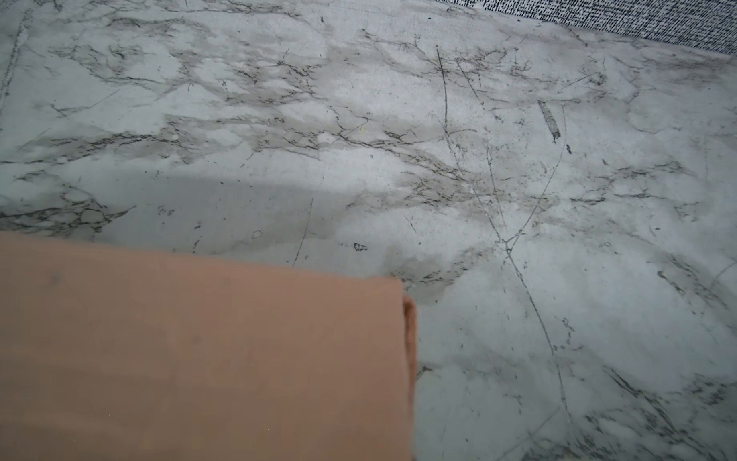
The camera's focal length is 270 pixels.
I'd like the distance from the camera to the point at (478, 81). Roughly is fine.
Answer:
25 cm
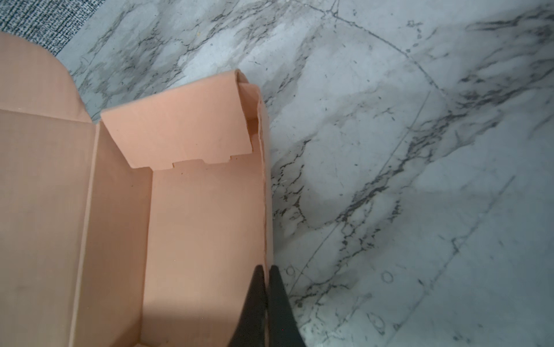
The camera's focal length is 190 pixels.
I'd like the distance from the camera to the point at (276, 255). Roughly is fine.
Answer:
13 cm
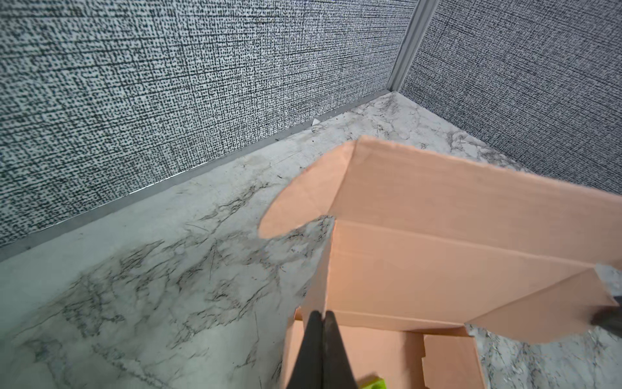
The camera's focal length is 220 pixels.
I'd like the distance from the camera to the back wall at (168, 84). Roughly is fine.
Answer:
26 cm
